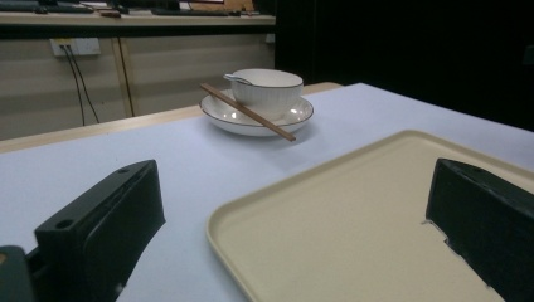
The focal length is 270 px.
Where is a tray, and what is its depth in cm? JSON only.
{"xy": [325, 238], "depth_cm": 23.7}
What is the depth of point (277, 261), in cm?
21.4
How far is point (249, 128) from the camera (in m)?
0.367
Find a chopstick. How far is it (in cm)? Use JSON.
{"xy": [249, 112], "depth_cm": 38.7}
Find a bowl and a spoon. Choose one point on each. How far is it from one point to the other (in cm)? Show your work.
Bowl: at (270, 96), depth ~ 39.0 cm
Spoon: at (232, 78), depth ~ 37.9 cm
Gap across the image ~ 5.7 cm
Depth gap = 39.0 - 37.9 = 1.1 cm
Distance = sqrt(gap across the image**2 + depth gap**2) = sqrt(5.7**2 + 1.1**2) = 5.8 cm
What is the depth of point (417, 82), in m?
0.980
